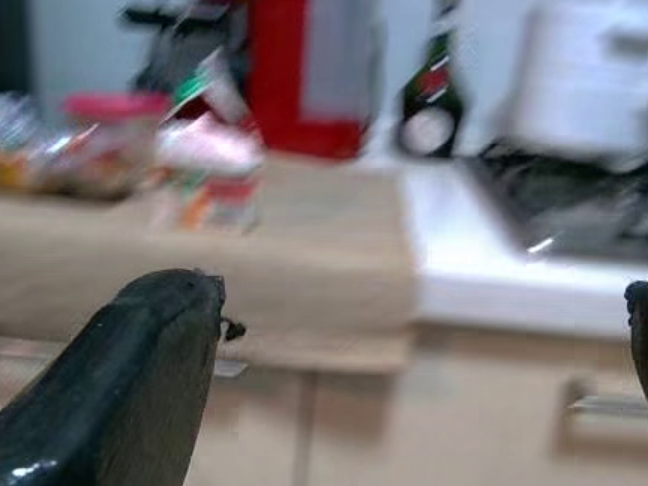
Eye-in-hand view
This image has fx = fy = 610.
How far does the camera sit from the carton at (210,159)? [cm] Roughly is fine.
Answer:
Maybe 41 cm.
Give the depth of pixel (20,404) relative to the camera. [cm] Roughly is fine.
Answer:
Approximately 6 cm.
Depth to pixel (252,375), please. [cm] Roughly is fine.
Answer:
Pixel (252,375) sits about 45 cm away.
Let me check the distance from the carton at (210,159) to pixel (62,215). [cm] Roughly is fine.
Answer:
Around 12 cm, point to point.
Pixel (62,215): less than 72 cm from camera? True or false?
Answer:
True
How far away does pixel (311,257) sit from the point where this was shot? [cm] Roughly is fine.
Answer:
Around 40 cm.
